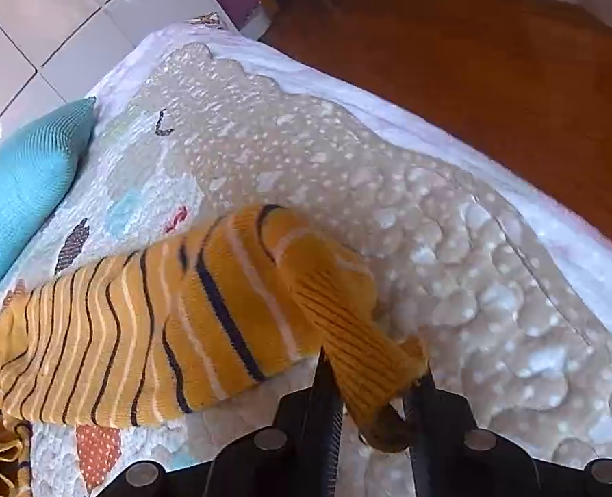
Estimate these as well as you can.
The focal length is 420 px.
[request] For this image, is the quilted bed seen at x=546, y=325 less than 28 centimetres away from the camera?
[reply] yes
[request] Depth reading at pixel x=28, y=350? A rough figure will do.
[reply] 34 centimetres
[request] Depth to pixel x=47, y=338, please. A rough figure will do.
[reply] 31 centimetres
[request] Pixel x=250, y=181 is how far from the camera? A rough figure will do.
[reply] 26 centimetres
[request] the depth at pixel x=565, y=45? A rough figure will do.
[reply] 93 centimetres
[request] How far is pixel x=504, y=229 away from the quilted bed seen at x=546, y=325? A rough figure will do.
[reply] 4 centimetres
